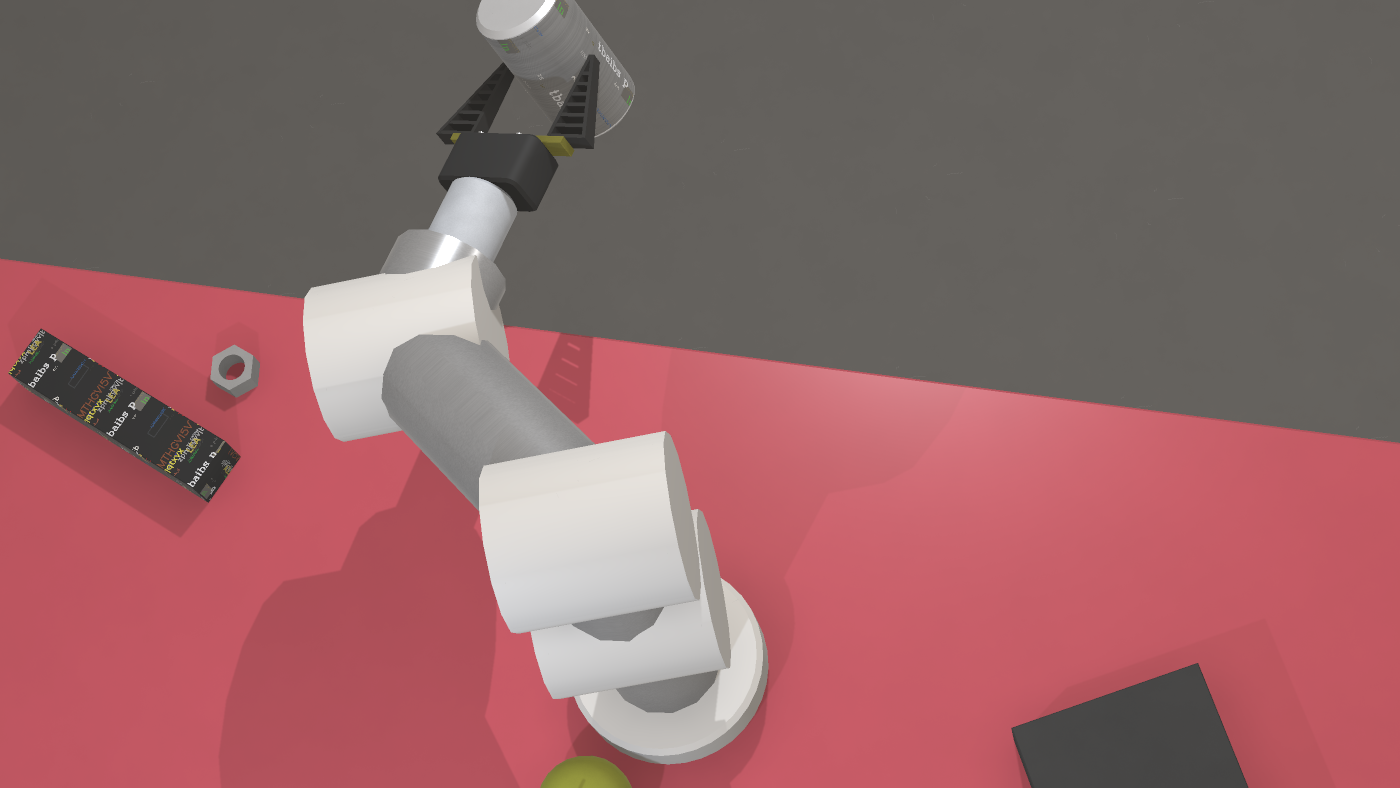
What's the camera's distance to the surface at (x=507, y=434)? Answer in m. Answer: 1.6 metres
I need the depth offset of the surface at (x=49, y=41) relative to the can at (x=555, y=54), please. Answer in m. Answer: 1.2 metres
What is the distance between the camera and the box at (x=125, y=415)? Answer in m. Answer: 1.9 metres
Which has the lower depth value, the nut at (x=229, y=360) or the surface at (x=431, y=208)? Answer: the nut at (x=229, y=360)
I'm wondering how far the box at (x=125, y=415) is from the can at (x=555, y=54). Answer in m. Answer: 0.4 metres
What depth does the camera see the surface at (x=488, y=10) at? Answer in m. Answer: 1.8 metres
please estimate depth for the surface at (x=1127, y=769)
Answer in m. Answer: 1.7 metres
